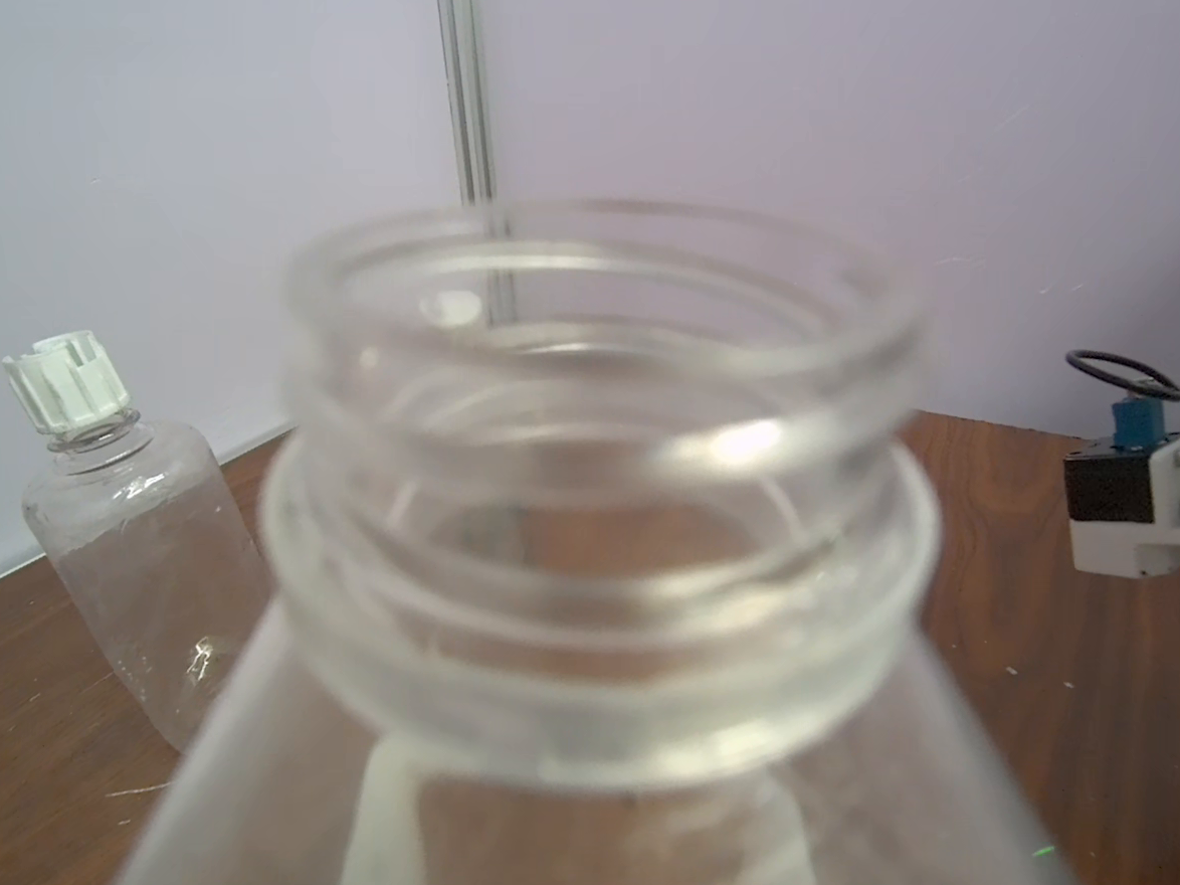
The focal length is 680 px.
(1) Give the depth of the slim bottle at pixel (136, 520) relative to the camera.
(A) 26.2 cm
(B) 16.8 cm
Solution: (A)
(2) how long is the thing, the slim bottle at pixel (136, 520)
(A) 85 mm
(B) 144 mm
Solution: (B)
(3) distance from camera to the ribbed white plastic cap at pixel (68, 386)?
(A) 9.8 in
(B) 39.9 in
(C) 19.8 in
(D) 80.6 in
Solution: (A)
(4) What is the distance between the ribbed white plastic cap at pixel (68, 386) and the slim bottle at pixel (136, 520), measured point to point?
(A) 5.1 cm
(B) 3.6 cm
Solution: (A)
